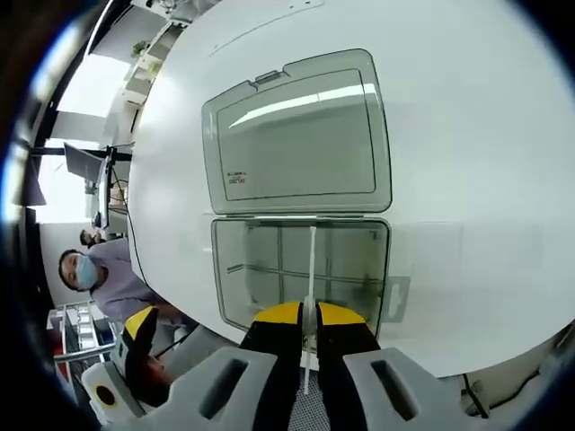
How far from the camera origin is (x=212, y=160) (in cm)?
16.9

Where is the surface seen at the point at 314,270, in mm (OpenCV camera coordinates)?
(12, 51, 183)

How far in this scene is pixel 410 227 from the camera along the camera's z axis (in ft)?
0.483

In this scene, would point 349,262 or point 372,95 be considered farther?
point 349,262

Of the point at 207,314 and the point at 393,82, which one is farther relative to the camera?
the point at 207,314

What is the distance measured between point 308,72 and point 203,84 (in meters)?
0.305

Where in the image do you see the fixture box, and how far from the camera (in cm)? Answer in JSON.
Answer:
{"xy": [301, 269], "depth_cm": 18.9}

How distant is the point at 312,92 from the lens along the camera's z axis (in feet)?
0.388

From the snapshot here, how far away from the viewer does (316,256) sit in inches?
7.15

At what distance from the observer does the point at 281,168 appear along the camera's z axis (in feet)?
0.488

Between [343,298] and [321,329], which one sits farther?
[343,298]

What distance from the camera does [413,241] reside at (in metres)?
0.146

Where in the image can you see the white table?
(467, 135)

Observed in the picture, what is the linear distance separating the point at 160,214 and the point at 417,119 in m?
0.465

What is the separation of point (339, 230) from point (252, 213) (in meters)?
0.080

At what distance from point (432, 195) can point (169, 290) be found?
49.0cm

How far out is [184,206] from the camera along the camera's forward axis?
27.7 centimetres

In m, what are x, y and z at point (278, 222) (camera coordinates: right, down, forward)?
(-0.025, 0.003, 0.197)

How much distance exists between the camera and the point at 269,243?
20.3cm
